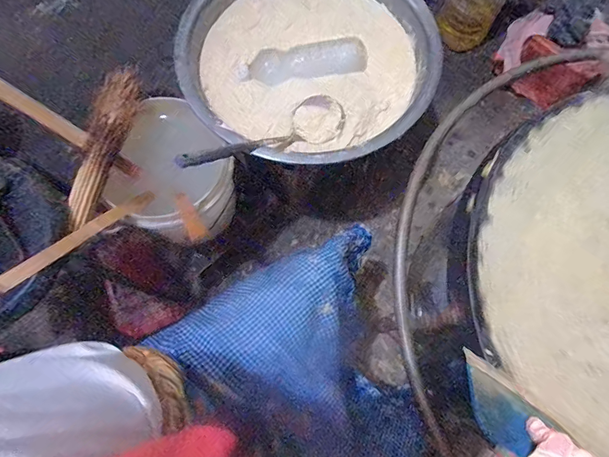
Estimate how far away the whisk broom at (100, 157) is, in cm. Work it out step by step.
Edge pixels: (129, 65), (74, 230)
Physical size ≈ 32.1 cm
Apparent size = sqrt((129 - 74)^2 + (230 - 65)^2) = 174 px
Focal length ≈ 380 px
Depth = focal length * physical size / apparent size = 380 * 32.1 / 174 = 70.1 cm
